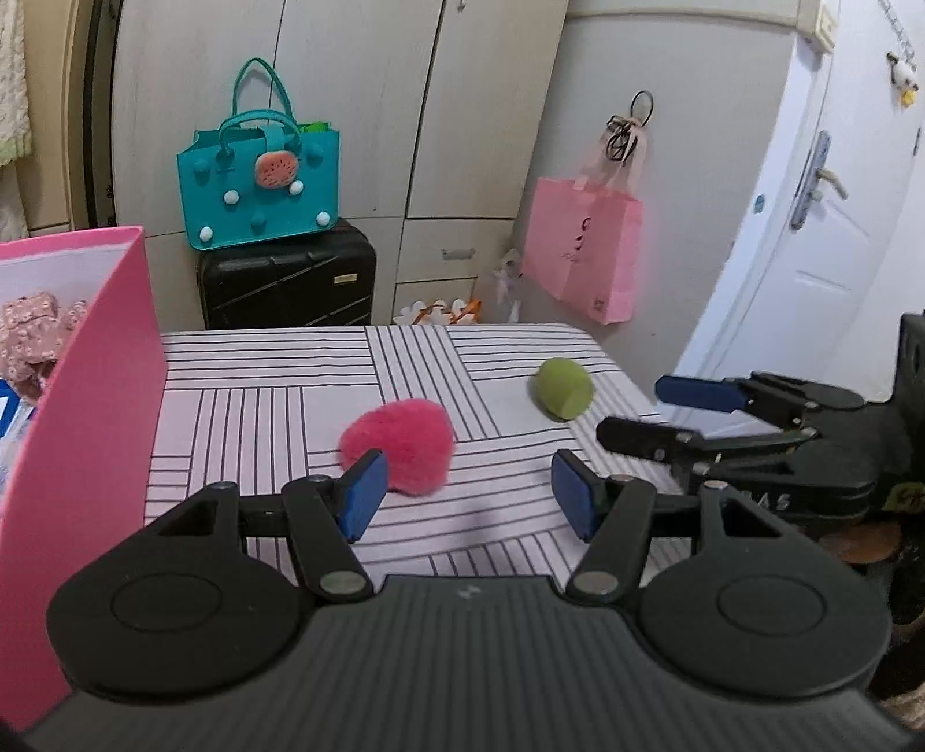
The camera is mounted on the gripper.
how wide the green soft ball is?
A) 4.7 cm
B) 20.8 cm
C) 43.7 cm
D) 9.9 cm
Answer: A)
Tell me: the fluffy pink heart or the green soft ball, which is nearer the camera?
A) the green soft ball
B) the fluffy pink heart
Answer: B)
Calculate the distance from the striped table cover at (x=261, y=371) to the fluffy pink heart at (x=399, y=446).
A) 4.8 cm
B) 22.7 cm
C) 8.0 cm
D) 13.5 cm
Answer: D)
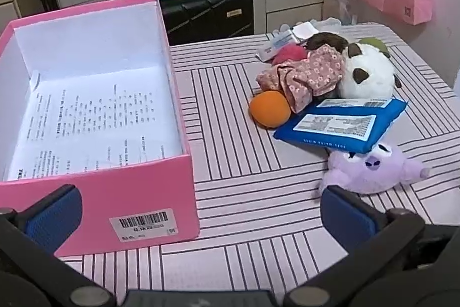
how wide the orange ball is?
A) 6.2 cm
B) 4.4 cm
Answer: B)
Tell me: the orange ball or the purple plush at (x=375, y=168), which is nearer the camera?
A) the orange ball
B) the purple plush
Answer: B)
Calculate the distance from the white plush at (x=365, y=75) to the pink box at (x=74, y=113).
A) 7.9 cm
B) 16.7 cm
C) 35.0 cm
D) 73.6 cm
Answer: C)
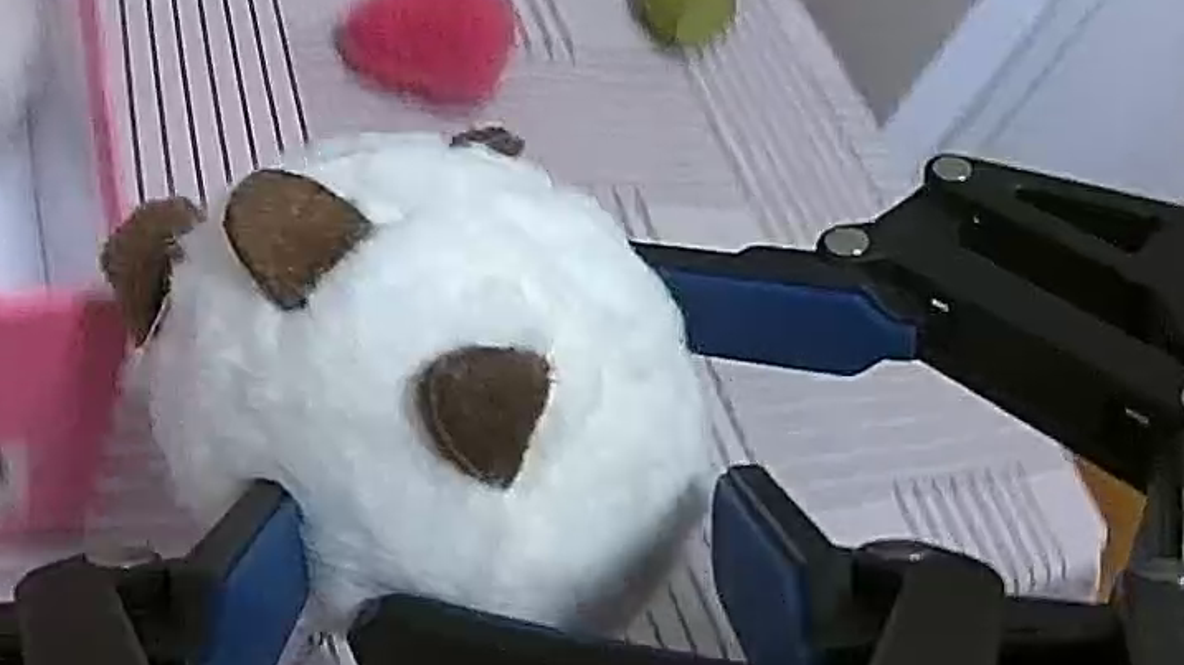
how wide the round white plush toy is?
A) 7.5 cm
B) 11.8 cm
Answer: A)
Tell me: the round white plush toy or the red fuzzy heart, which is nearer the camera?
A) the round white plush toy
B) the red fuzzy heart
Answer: A)
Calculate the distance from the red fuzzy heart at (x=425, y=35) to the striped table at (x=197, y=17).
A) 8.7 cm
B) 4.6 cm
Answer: A)
